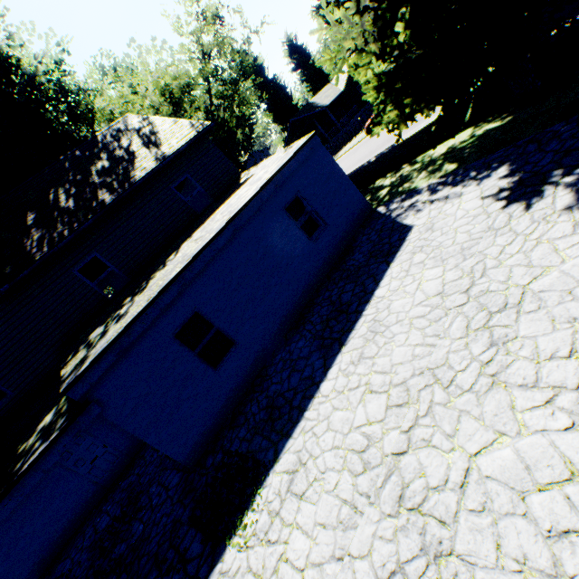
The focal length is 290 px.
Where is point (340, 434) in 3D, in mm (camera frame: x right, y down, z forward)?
(811, 2304, 4594)

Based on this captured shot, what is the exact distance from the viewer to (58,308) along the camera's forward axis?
398 inches

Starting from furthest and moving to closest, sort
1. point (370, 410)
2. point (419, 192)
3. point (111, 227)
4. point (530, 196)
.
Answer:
point (111, 227)
point (419, 192)
point (530, 196)
point (370, 410)

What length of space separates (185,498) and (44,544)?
726 cm

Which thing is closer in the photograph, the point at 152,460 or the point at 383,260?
the point at 383,260

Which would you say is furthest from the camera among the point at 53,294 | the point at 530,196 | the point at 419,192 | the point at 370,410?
the point at 53,294

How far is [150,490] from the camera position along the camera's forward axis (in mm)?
7906

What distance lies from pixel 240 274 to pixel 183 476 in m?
5.32

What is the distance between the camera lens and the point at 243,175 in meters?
13.0

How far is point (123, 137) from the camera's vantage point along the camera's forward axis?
1459 centimetres

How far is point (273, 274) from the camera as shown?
874 centimetres

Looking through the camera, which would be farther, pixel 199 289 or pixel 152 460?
pixel 152 460

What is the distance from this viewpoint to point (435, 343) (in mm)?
4516

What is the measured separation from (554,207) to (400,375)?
3.73m

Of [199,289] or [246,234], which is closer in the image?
[199,289]

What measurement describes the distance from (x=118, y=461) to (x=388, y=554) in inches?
434

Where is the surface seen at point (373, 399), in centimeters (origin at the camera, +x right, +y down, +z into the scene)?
(134, 175, 462)

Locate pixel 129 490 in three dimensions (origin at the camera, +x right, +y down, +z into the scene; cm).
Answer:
(-490, 618, 889)

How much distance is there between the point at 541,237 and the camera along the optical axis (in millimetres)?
4488

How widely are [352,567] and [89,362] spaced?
607cm

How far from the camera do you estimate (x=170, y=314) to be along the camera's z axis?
723cm

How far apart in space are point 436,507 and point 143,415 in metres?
6.20

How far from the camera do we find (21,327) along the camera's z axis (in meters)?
9.60
